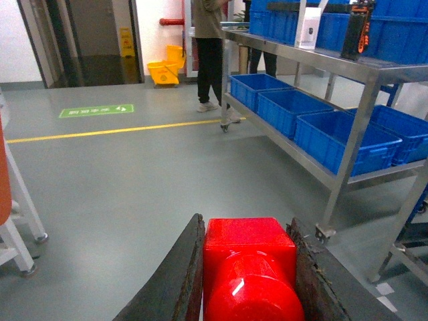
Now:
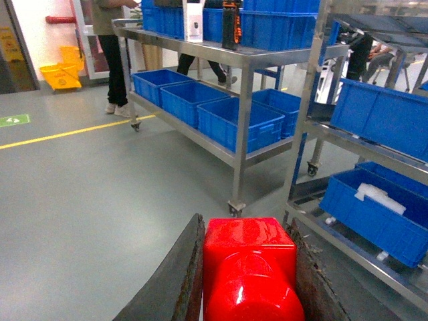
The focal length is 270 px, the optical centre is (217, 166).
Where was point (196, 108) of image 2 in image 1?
[295, 118]
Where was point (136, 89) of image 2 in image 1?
[232, 91]
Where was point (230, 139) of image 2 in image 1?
[331, 157]
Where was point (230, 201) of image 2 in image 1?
[318, 224]
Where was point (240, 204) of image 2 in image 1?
[330, 230]
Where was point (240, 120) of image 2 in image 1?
[350, 140]
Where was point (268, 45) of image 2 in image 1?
[398, 56]
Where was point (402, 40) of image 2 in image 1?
out of view
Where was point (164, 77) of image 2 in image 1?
[261, 82]
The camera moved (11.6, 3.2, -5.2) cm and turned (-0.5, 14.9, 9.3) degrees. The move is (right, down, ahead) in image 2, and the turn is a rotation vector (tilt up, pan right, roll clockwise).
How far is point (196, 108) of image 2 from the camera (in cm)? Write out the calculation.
Match in image 1: (295, 118)
Lens distortion: small
Without the rotation = (295, 118) rotated by (0.5, -14.9, -9.3) degrees = (215, 111)
Parallax in x = 215 − 196 = 19 px
Pixels from centre = 215 − 217 = -2 px
Depth = (focal length × move right − pixels from centre × move ahead) ÷ parallax = (270 × 11.6 − (-2) × (-5.2)) ÷ 19 = (3132 − 10.4) ÷ 19 = 3121.6 ÷ 19 = 164.3 cm
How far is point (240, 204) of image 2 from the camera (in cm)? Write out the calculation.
Match in image 1: (330, 230)
Lens distortion: small
Without the rotation = (330, 230) rotated by (0.5, -14.9, -9.3) degrees = (262, 211)
Parallax in x = 262 − 240 = 22 px
Pixels from centre = 262 − 217 = 45 px
Depth = (focal length × move right − pixels from centre × move ahead) ÷ parallax = (270 × 11.6 − 45 × (-5.2)) ÷ 22 = (3132 − (-234)) ÷ 22 = 3366 ÷ 22 = 153.0 cm
